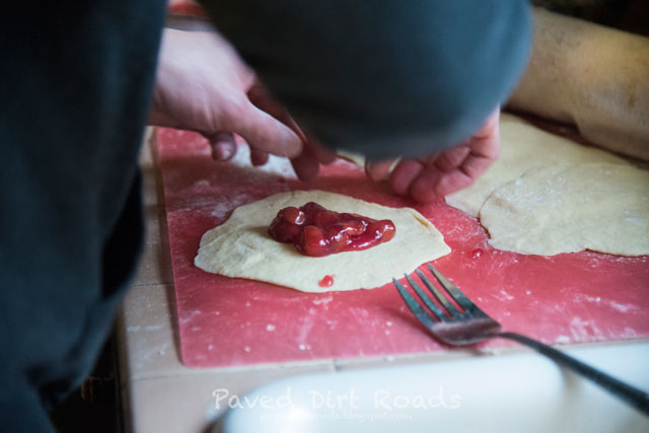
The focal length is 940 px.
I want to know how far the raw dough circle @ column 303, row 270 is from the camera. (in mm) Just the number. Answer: 568
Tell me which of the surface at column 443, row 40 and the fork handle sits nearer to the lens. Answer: surface at column 443, row 40
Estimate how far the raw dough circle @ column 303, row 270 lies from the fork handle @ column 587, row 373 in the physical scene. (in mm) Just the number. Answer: 180
